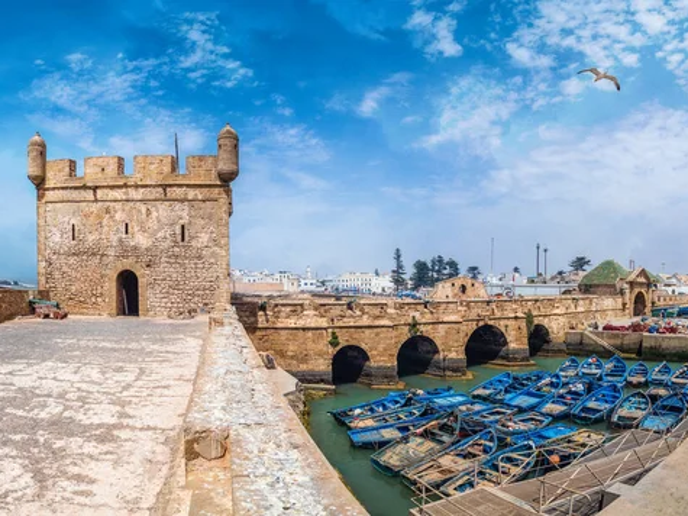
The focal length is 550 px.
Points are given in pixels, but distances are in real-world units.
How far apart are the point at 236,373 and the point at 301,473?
3.85 m

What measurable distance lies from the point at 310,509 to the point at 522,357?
26842mm

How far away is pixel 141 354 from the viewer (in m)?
10.6

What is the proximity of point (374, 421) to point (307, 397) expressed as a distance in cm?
489

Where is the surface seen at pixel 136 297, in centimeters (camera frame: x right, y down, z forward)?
(-816, 158, 2220)

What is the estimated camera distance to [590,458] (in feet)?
39.9

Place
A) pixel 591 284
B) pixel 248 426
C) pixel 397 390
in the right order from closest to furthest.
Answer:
pixel 248 426 < pixel 397 390 < pixel 591 284

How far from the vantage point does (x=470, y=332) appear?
1039 inches

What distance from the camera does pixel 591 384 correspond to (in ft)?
71.2

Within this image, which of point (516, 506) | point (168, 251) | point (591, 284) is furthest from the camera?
point (591, 284)

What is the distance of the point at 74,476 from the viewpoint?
464cm

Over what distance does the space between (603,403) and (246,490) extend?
18.0m

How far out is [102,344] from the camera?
11.8m

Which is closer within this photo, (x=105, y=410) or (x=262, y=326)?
(x=105, y=410)

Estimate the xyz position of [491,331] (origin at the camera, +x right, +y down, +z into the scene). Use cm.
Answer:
(802, 397, 2975)

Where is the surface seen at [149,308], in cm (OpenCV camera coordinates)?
(-681, 176, 1974)

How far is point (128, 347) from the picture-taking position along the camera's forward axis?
37.6 ft

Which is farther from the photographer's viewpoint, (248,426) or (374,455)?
(374,455)

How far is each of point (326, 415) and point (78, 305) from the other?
9.69 metres

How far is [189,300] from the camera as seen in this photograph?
64.1ft

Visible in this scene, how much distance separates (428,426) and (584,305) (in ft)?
75.8

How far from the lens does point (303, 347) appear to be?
22.8 m

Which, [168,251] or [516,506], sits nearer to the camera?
[516,506]
